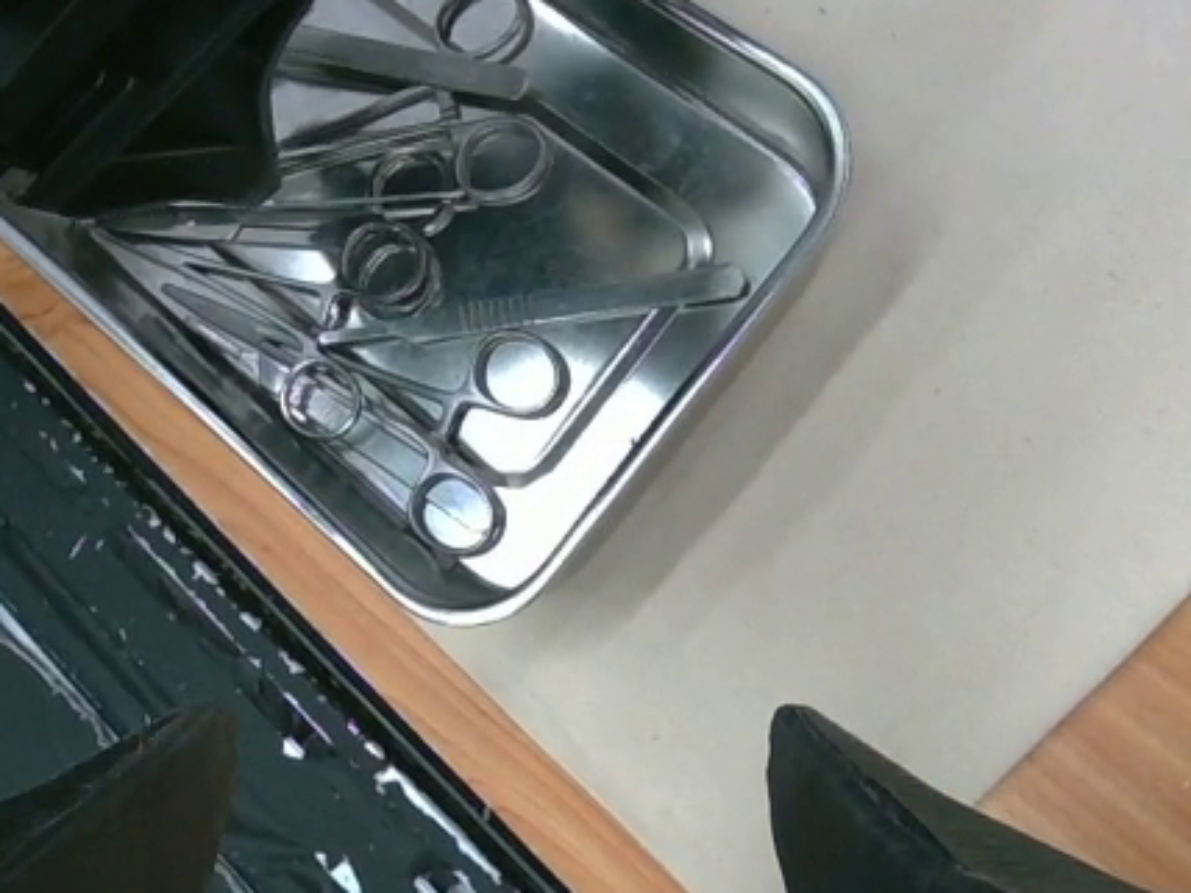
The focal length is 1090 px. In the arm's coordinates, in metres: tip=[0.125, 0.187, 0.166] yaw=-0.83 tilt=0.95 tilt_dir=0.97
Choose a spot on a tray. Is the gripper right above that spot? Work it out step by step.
Tray: pixel (702, 154)
Going straight down, the gripper lands at: (686, 692)
Offset right in the picture ≈ 0.006 m
Offset up in the picture ≈ 0.147 m
Picture right, in the arm's axes = (cos(yaw), sin(yaw)) = (cos(-0.83), sin(-0.83)) = (0.675, -0.738)
Picture up, in the arm's axes = (-sin(yaw), cos(yaw)) = (0.738, 0.675)
Move = offset right * picture right + offset up * picture up = 0.006 * (0.675, -0.738) + 0.147 * (0.738, 0.675) = (0.113, 0.095) m
Goal = tip + move = (0.125, 0.187) + (0.113, 0.095) = (0.238, 0.282) m
Distance to move = sqrt(0.113^2 + 0.095^2) = 0.148 m
Lined up (within 0.02 m)? 0.148 >= 0.02, so no
